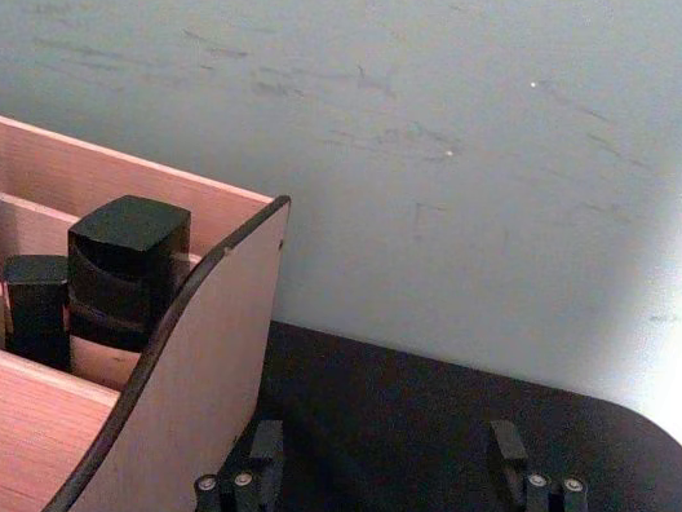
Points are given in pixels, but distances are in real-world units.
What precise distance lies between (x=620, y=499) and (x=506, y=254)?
0.17 meters

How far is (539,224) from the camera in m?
0.34

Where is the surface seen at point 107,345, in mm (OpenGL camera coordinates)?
(-79, -31, -174)

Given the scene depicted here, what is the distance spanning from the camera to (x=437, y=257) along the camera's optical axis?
1.177 ft

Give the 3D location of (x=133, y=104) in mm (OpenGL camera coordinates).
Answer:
(-136, 100, -342)

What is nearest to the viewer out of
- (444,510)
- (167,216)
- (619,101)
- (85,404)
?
(85,404)

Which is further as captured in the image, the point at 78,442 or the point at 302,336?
the point at 302,336

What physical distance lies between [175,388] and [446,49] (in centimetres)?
24.1

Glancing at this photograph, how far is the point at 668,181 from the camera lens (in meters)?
0.31

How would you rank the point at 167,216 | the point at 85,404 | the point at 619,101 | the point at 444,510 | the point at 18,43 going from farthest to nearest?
the point at 18,43
the point at 619,101
the point at 444,510
the point at 167,216
the point at 85,404

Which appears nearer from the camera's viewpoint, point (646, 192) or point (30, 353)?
point (30, 353)

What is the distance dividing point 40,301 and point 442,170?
0.24 m

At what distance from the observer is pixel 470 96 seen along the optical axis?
310mm

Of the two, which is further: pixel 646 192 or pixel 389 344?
pixel 389 344

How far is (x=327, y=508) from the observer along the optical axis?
25.2 cm

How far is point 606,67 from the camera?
292 mm

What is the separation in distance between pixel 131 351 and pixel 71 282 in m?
0.03

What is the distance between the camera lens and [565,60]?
29.4 cm

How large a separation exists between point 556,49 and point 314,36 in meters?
0.14

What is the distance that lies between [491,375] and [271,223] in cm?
23.8

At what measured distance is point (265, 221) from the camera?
215 millimetres

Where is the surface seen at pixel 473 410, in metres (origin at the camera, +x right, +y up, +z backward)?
(0.091, -0.106, -0.342)

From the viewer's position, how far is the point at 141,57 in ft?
1.08
